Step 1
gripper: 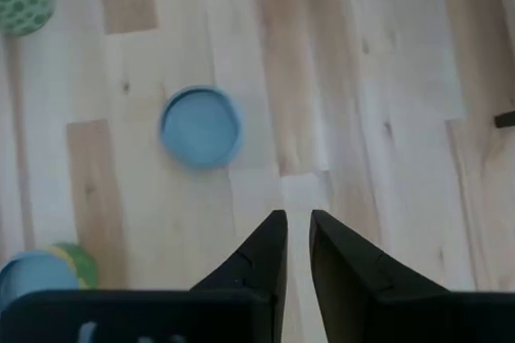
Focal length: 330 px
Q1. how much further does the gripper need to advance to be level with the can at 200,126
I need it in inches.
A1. 6.5 inches in the pointing direction.

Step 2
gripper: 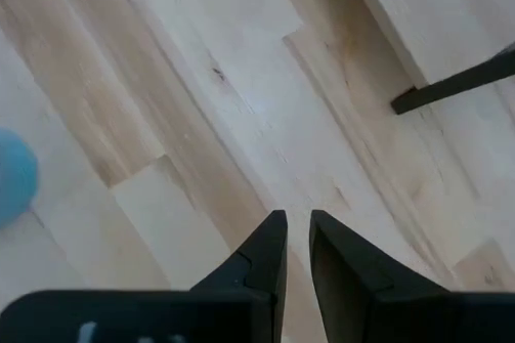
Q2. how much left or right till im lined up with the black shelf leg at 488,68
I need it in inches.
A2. 3.7 inches to the right, roughly.

